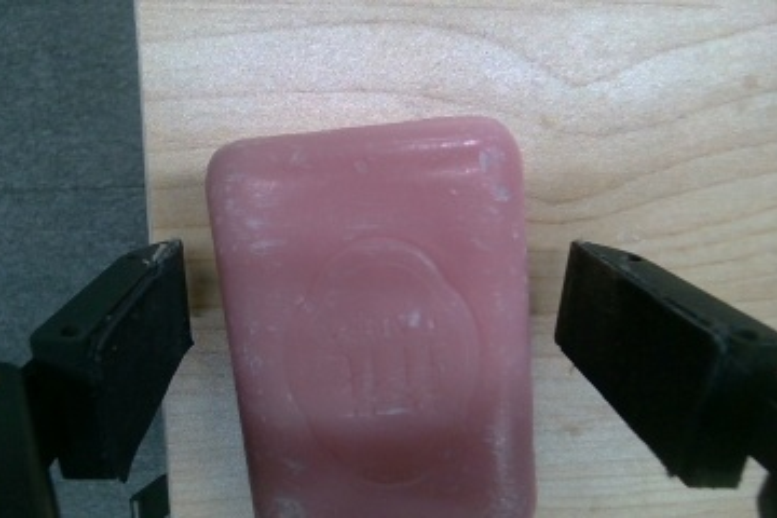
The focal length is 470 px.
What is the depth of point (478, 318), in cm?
7.4
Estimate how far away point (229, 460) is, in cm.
11.3
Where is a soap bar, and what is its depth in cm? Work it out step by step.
Location: (370, 333)
Endpoints: (227, 333), (526, 315)
Size in pixels = sqrt((526 - 227)^2 + (333 - 315)^2) = 300 px
Physical size: about 4.8 cm
Depth = focal length * physical size / size in pixels = 470 * 4.8 / 300 = 7.5 cm
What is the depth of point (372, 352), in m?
0.075
